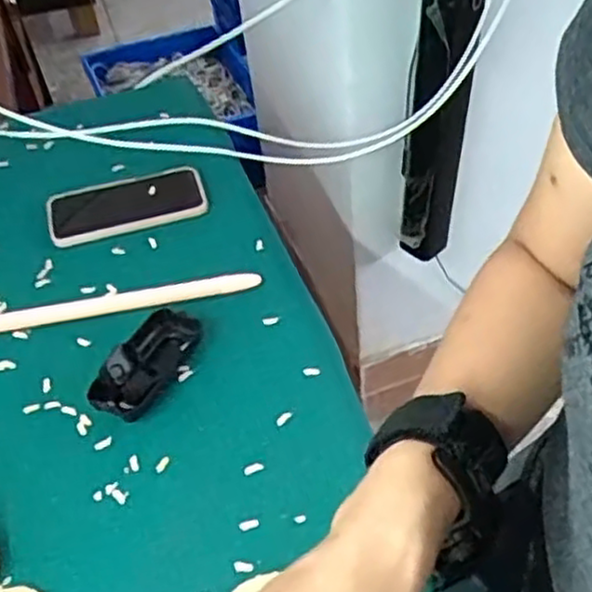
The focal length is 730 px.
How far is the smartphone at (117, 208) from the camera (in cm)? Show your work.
Edges: (48, 225), (204, 187)
Real size parallel to the image plane ~ 17.1 cm
Apparent size = sqrt((204 - 48)**2 + (225 - 187)**2) = 161 px
Distance = focal length * real size / apparent size = 730 * 17.1 / 161 = 77.5 cm
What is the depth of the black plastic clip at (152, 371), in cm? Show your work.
Edges: (190, 315), (101, 410)
Real size parallel to the image plane ~ 11.4 cm
Apparent size = sqrt((190 - 101)**2 + (410 - 315)**2) = 130 px
Distance = focal length * real size / apparent size = 730 * 11.4 / 130 = 64.0 cm
